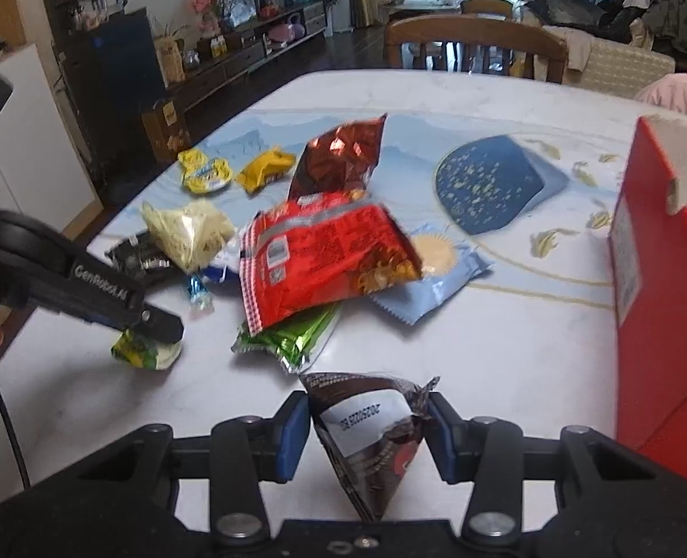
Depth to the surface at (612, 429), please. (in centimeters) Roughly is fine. 19 centimeters
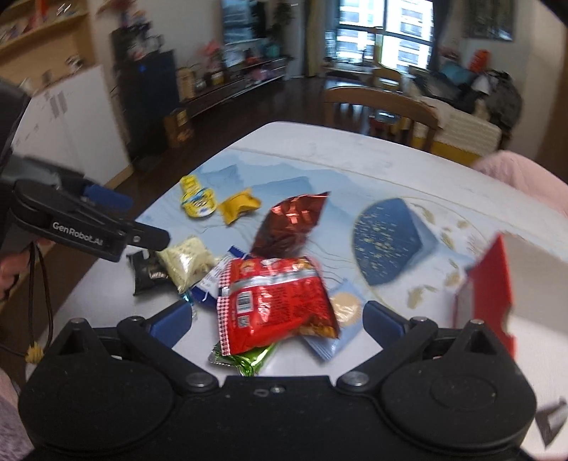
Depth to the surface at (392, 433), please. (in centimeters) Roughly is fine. 4 centimeters
